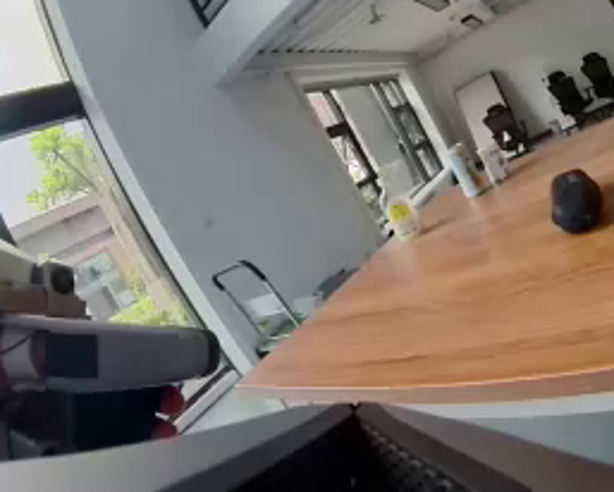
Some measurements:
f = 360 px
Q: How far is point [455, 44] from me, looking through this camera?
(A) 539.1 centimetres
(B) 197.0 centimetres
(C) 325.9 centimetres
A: A
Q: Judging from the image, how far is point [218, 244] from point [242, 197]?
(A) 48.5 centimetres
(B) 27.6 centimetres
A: A
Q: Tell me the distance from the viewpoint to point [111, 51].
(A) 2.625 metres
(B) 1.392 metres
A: A
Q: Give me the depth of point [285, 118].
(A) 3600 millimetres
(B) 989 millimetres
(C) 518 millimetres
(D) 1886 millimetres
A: A
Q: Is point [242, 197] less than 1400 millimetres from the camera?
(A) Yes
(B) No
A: B
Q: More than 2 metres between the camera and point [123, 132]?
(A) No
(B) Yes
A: B
